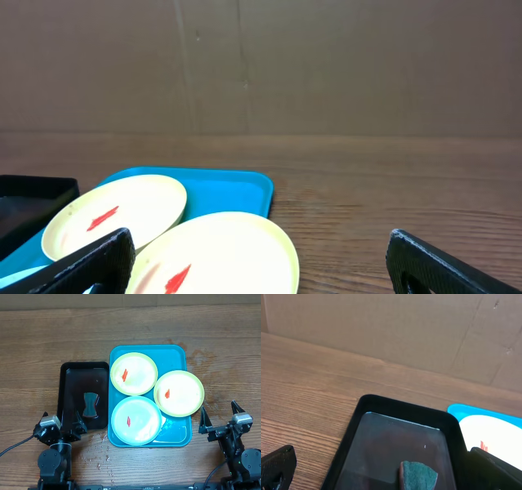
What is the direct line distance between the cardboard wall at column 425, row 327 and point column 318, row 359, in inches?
13.4 inches
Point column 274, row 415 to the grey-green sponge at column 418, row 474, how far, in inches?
10.3 inches
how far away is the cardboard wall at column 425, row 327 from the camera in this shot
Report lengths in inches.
21.6 inches
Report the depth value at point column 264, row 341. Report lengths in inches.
21.5 inches
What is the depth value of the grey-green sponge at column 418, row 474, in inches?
9.3 inches
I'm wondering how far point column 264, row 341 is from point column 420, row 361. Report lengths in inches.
20.4 inches
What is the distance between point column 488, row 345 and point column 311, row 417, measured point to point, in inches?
21.4 inches
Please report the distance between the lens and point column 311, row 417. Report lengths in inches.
12.5 inches
